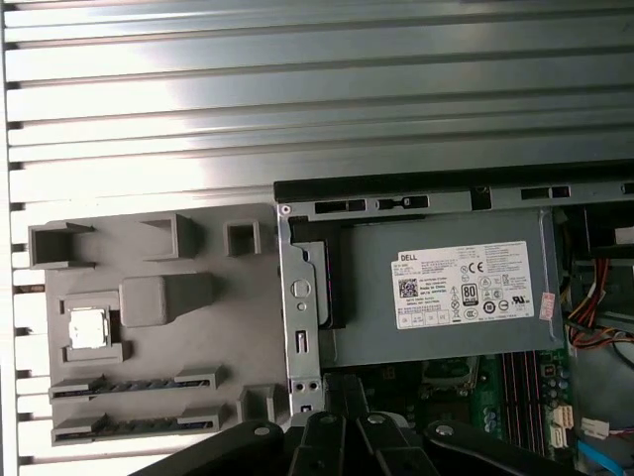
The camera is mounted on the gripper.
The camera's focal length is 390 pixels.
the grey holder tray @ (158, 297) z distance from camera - 22.7 centimeters.
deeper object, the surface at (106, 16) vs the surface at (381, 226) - The surface at (106, 16).
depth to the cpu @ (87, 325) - 35.0 centimeters.
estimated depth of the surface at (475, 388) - 35.3 centimeters.
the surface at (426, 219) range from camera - 21.8 centimeters.
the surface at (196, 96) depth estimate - 38.2 centimeters.
